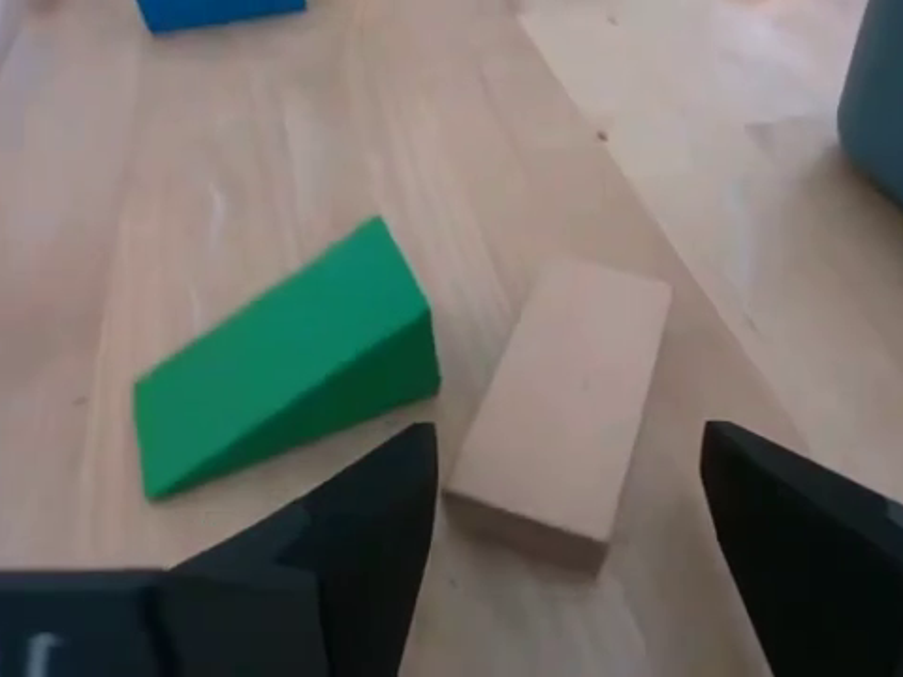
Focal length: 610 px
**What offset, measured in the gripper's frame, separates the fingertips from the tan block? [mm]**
left by 1 millimeter, up by 5 millimeters and forward by 4 millimeters

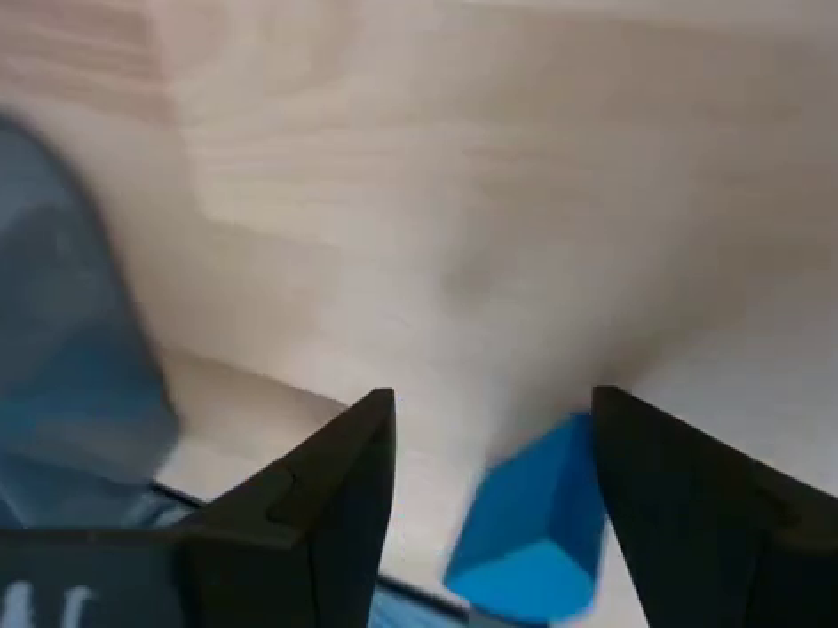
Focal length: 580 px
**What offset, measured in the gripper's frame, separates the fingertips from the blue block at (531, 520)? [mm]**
right by 7 millimeters, down by 15 millimeters and back by 13 millimeters

